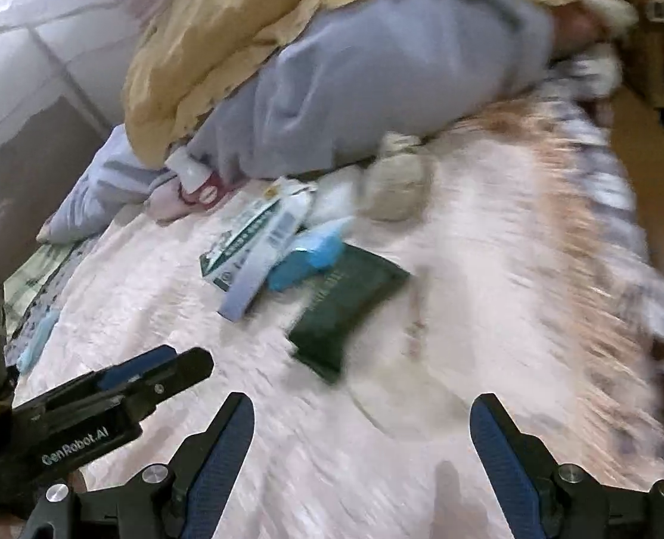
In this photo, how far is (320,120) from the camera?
0.27m

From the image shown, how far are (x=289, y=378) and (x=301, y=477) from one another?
7.2 cm

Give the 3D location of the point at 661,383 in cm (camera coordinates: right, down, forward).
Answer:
(13.2, 4.2, 9.8)

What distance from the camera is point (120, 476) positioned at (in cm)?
25.1

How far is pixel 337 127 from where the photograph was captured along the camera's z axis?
10.69 inches

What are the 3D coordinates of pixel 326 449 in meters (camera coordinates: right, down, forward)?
(-0.004, 0.091, 0.172)

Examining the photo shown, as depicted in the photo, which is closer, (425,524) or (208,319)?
(425,524)

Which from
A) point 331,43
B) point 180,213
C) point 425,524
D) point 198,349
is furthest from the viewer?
point 180,213

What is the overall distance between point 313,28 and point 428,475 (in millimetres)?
310

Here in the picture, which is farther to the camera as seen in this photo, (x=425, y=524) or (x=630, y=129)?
(x=630, y=129)

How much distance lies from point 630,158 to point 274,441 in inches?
11.83

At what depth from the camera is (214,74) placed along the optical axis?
39.2cm

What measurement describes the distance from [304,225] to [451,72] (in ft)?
0.54

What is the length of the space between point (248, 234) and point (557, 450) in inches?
11.20

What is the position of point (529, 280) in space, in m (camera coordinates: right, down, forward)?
(0.099, 0.004, 0.166)

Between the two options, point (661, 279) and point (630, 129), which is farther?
point (630, 129)

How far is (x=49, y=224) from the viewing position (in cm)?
119.1

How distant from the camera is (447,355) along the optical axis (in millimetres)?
170

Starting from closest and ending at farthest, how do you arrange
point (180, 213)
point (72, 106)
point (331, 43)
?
point (331, 43) < point (180, 213) < point (72, 106)

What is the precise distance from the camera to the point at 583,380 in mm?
120

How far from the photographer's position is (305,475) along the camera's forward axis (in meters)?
0.17

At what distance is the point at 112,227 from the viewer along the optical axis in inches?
32.01

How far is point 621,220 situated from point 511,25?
16.6 centimetres
